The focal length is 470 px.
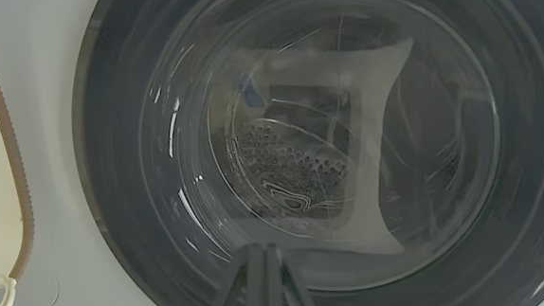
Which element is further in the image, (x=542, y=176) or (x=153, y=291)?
(x=153, y=291)

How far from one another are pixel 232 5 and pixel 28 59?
21.1 centimetres

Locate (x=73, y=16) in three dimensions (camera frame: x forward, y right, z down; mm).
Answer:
(430, -184, -125)

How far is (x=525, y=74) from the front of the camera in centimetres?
37.4

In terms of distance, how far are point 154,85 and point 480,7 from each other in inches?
11.21

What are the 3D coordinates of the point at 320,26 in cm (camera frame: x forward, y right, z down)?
(41.8, 4.2, -11.0)

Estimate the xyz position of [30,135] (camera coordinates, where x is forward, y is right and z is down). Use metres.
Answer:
(0.481, -0.255, -0.017)

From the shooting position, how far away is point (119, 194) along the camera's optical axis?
1.473 ft

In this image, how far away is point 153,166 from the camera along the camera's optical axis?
45.3 centimetres

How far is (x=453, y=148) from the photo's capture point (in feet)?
1.40

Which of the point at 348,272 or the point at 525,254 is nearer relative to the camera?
the point at 525,254

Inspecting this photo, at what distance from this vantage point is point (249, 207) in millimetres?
496

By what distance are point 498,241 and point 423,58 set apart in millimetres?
172

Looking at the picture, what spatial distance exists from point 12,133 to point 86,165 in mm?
96

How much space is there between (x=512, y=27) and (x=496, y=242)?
180mm

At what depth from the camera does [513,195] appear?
39.6 centimetres

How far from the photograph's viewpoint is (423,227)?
1.492 feet

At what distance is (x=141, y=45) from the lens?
16.32 inches

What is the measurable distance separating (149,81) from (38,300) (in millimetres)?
341

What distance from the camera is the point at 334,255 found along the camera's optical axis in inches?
19.38

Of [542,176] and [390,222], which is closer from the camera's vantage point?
[542,176]
